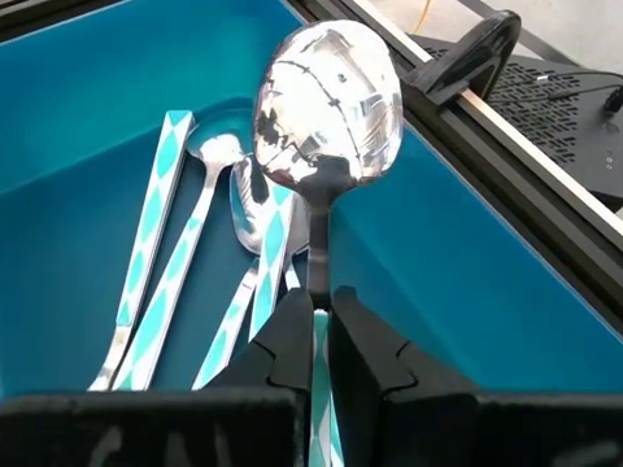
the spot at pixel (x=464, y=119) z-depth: 8.6 inches.
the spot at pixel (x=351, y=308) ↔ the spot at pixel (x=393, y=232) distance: 4.1 inches.
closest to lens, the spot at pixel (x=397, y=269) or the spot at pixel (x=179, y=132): The spot at pixel (x=397, y=269).
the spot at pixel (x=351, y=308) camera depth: 3.6 inches.
